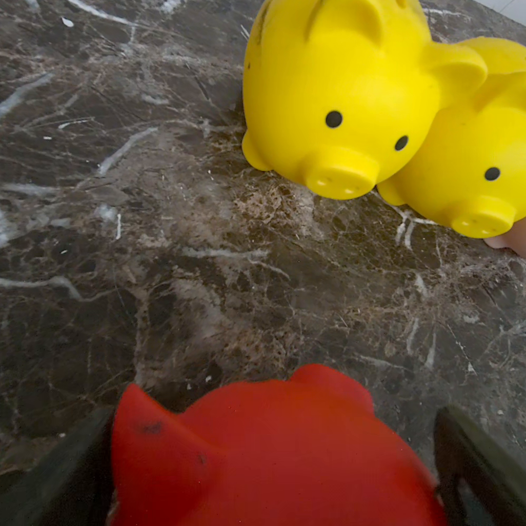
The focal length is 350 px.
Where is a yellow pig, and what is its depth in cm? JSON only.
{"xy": [350, 77], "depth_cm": 14.7}
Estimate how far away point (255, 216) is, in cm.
20.7
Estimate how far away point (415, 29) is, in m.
0.16
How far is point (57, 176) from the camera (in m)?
0.17
